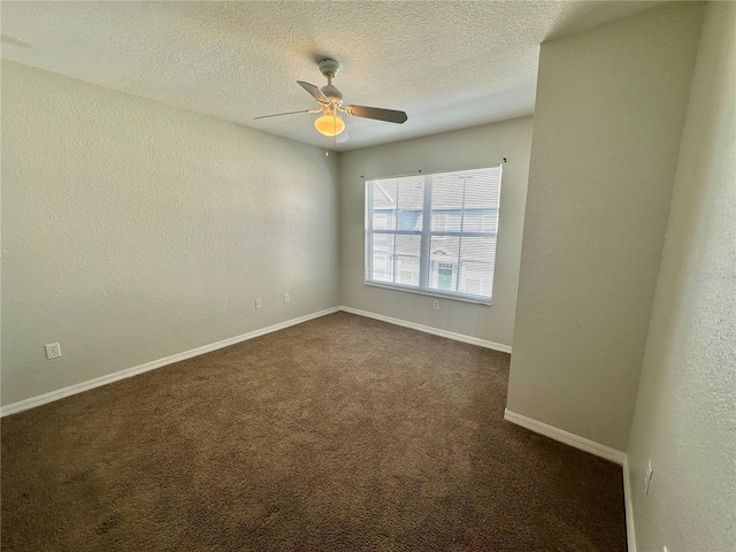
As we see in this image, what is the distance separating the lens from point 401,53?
5.86ft

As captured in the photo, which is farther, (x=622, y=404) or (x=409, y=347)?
(x=409, y=347)

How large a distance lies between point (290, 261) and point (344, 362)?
1.64 m

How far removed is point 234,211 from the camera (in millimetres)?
3164

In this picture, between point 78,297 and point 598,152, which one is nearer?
point 598,152

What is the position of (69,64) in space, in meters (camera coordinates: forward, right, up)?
(1.94, -2.01, 1.42)

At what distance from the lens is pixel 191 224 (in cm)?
285

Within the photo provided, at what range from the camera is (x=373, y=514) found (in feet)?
4.47

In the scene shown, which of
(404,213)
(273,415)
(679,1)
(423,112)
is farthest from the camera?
(404,213)

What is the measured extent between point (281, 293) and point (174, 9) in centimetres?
280

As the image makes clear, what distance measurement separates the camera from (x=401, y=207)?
12.6ft

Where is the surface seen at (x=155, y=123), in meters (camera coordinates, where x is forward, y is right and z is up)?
(2.53, -1.86, 1.33)

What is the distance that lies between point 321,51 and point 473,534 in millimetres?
2677

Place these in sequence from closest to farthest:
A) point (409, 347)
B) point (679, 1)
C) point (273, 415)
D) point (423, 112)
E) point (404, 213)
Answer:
point (679, 1)
point (273, 415)
point (423, 112)
point (409, 347)
point (404, 213)

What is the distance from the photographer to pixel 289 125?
3.11 meters

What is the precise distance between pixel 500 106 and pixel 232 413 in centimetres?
334

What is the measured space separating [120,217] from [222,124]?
1.33 meters

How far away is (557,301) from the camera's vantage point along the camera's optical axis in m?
1.76

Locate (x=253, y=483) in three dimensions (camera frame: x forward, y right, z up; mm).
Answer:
(1521, -603, -1094)

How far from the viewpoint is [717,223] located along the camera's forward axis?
2.92 feet

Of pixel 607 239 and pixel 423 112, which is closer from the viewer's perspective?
pixel 607 239

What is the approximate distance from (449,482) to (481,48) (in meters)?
2.48

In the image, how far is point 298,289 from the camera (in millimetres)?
3975
